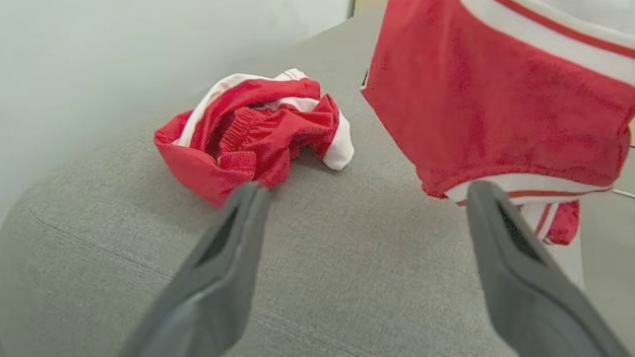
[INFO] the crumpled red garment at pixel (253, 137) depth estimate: 46.5 cm
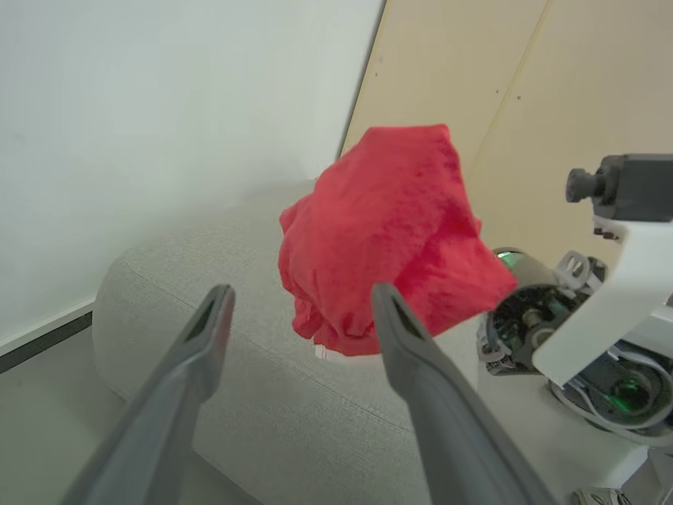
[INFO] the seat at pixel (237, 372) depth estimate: 41.4 cm
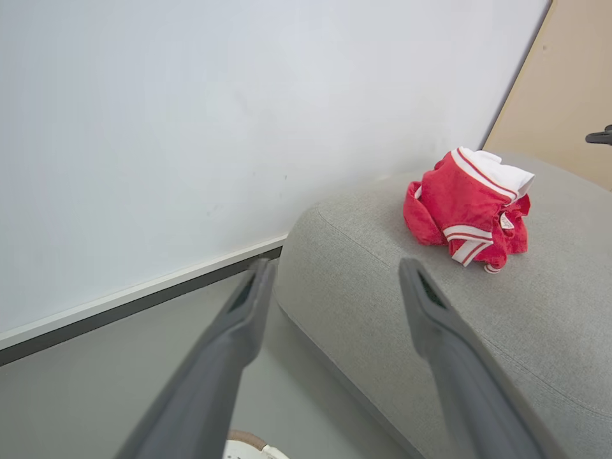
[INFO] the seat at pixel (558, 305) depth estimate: 38.5 cm
